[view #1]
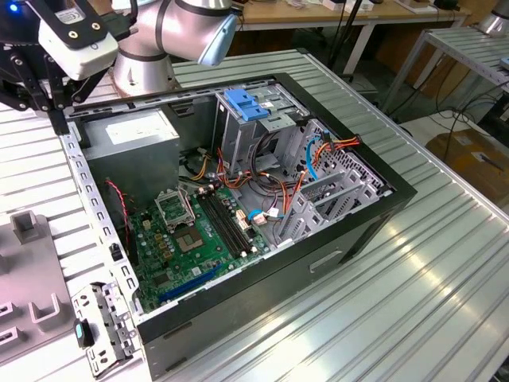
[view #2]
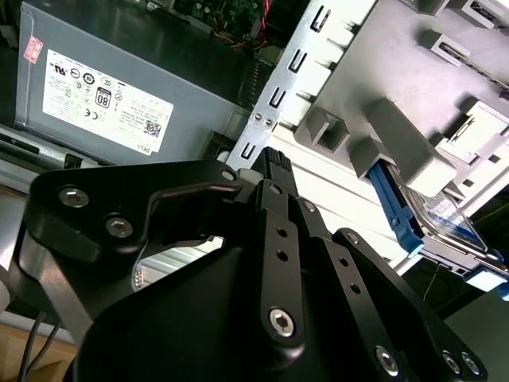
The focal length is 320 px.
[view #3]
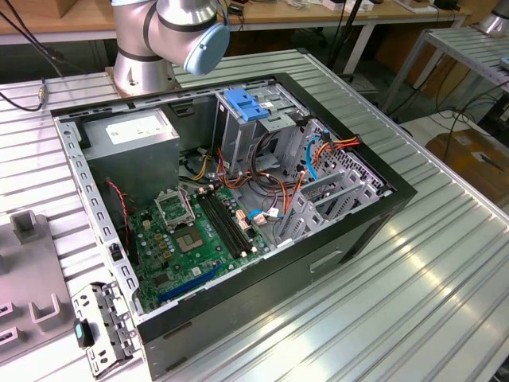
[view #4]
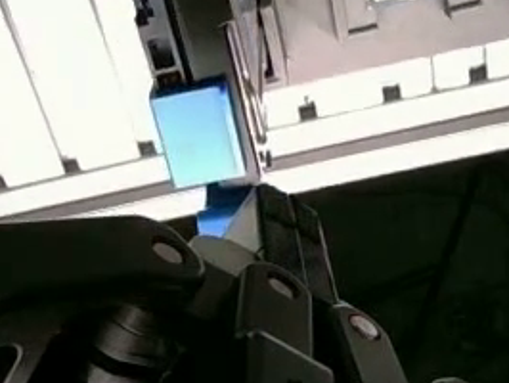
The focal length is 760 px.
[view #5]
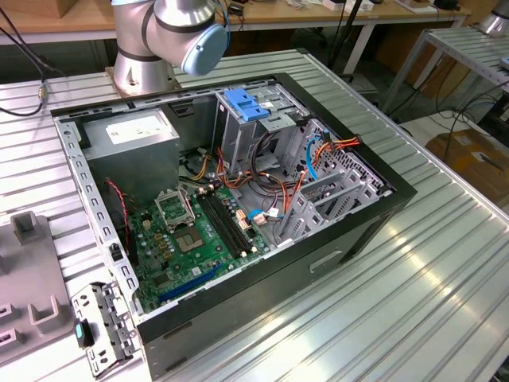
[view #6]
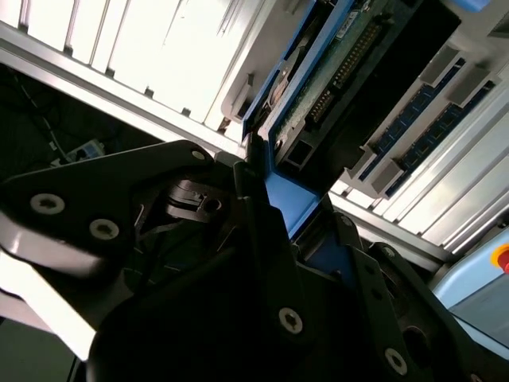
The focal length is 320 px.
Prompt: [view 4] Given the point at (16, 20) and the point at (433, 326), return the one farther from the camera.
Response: the point at (433, 326)

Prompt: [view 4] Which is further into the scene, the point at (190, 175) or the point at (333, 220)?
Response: the point at (333, 220)

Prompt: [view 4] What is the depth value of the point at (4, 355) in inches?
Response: 3.7 in

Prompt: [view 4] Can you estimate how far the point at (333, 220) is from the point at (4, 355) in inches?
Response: 49.0 in

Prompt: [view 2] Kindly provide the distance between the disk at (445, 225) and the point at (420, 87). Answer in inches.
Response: 5.9 in

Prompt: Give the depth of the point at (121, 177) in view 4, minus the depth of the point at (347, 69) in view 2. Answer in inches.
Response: 2.2 in

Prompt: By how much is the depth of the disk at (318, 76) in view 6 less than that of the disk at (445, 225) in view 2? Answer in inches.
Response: 5.9 in

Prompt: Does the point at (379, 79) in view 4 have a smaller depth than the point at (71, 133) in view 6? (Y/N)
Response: Y

